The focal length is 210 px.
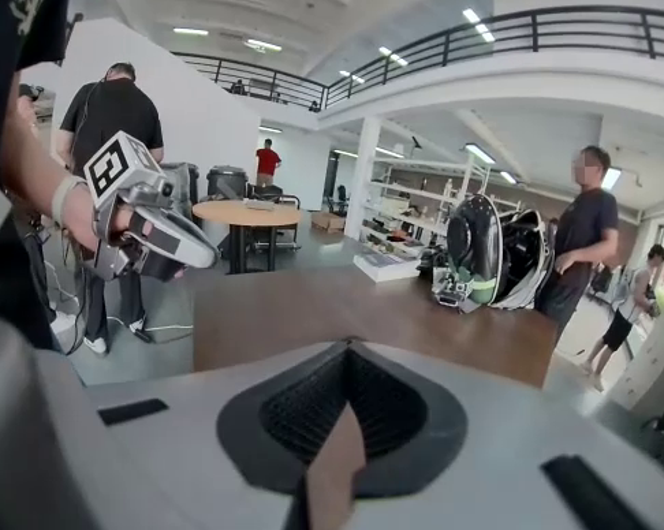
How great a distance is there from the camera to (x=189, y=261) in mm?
207

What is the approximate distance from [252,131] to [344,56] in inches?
105.58

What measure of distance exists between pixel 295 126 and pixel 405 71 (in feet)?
9.895

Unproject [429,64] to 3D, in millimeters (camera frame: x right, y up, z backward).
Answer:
(1467, 3048, -2097)

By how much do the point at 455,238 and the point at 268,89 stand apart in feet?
18.778

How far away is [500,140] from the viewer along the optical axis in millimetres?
2845

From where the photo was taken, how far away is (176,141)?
242.2cm

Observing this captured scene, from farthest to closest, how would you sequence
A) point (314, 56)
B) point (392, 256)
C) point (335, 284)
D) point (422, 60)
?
point (314, 56)
point (422, 60)
point (392, 256)
point (335, 284)

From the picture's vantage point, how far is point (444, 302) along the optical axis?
67.0 centimetres

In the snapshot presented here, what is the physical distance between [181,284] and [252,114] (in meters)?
3.188

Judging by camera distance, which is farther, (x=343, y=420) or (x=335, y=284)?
(x=335, y=284)

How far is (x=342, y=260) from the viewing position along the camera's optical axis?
2.869 meters

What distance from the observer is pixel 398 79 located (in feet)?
8.253

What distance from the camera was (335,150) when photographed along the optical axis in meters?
5.253

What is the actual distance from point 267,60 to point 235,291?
20.602ft

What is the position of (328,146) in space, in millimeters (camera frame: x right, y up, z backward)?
(-135, 3398, -5372)

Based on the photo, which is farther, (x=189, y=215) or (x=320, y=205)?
(x=320, y=205)

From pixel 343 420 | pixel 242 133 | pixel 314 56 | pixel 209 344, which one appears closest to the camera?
pixel 343 420

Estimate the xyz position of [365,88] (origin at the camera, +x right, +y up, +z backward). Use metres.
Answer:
(0.668, 3.768, -3.446)

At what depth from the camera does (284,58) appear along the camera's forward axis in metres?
3.757

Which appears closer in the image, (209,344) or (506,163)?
(209,344)

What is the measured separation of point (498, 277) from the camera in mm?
625

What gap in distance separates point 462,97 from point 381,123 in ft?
6.330
